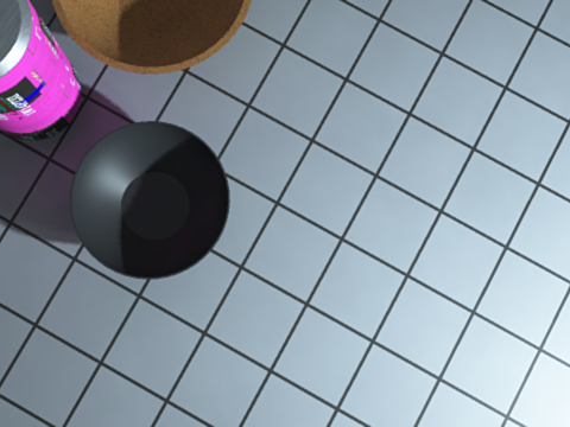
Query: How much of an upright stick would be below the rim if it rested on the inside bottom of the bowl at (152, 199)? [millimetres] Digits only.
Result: 31
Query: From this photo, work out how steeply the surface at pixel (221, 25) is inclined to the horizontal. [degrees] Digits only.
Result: 46
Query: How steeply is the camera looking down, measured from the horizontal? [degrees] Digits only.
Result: 81
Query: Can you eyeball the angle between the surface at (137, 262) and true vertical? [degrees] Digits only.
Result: 40
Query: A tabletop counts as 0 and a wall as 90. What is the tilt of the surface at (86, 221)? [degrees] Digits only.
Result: 56
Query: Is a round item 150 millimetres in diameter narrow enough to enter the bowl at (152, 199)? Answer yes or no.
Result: no
